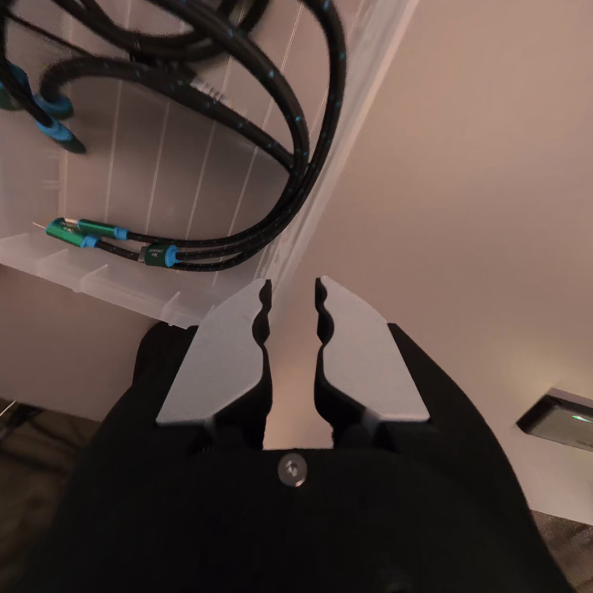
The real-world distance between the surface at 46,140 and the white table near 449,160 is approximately 12.4 inches.
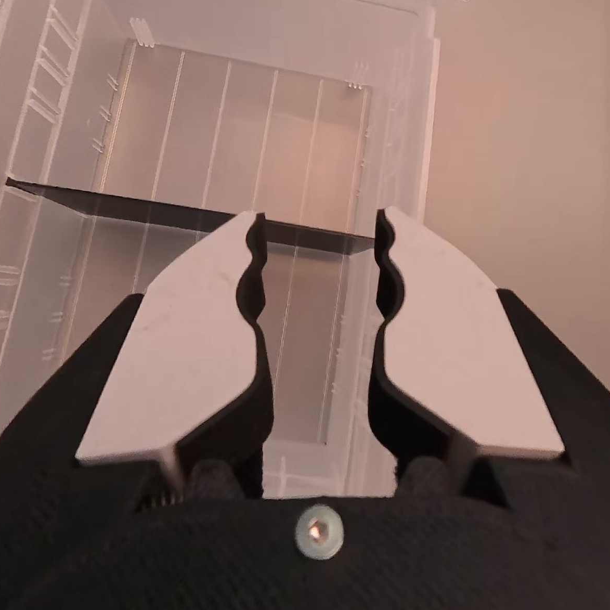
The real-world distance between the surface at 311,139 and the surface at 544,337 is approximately 10.0 inches.
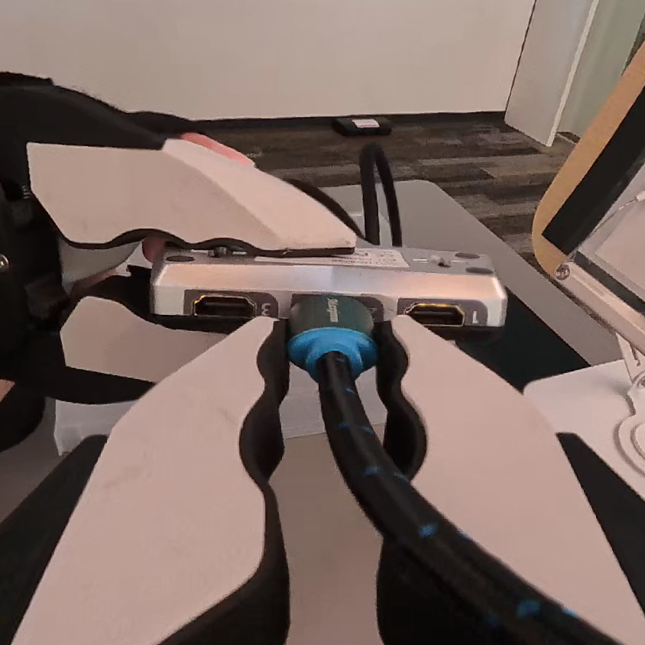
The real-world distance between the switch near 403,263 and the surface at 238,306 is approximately 1.7 inches.
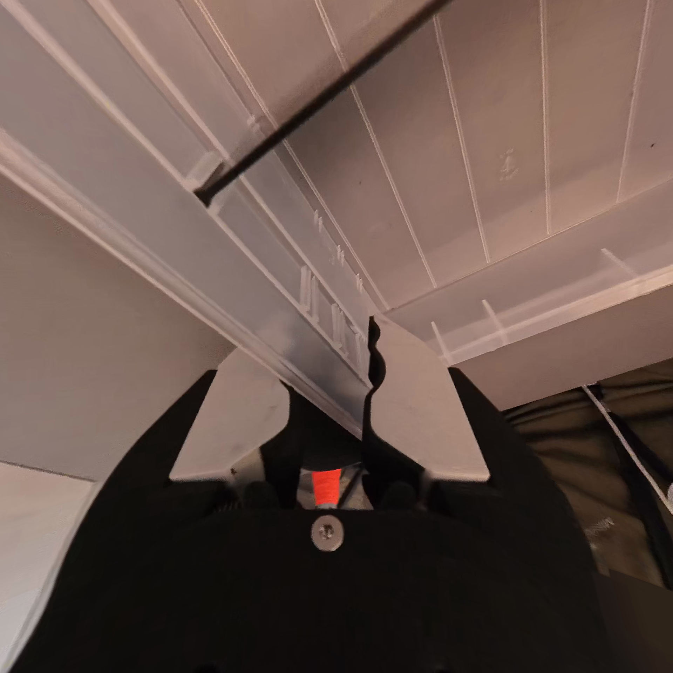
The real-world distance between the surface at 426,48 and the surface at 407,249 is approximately 3.3 inches.
